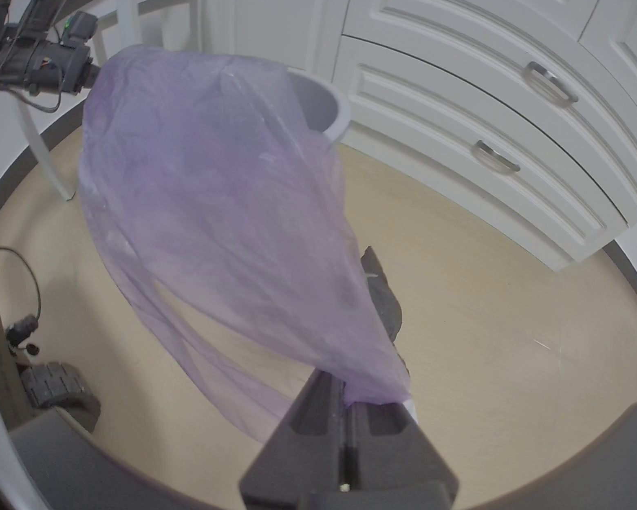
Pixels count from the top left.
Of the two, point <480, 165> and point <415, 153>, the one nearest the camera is point <480, 165>.
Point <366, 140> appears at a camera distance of 47.2cm.
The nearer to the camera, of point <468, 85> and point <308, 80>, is point <308, 80>.
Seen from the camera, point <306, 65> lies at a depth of 38.9cm.
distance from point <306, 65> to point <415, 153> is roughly 33.6cm
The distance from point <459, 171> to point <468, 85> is 19.0cm.
